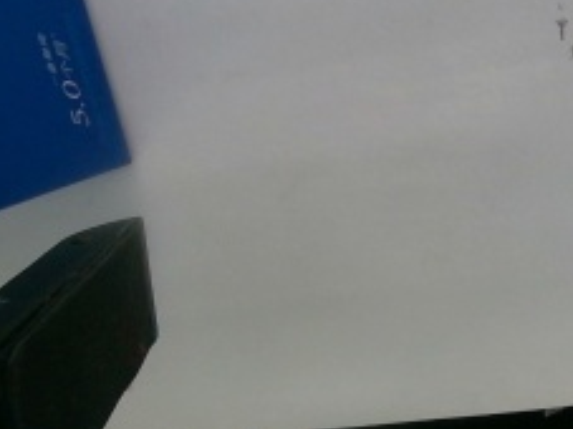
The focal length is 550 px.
How far away does the surface at (422,377) sit from the point where this was shot? I need it in mm. A rough figure will do.
Answer: About 243 millimeters
distance from camera to the surface at (523,311)? I need it in mm. A rough figure will do.
Answer: About 226 millimeters
From where the camera sits, does the surface at (29,119) lie nearer than the surface at (334,362)?
Answer: Yes
The surface at (422,377) from the surface at (21,51), distance? I need it in mm. A rough figure will do.
Answer: About 203 millimeters
The surface at (460,399) and the surface at (21,51): which is further from the camera?
Answer: The surface at (460,399)
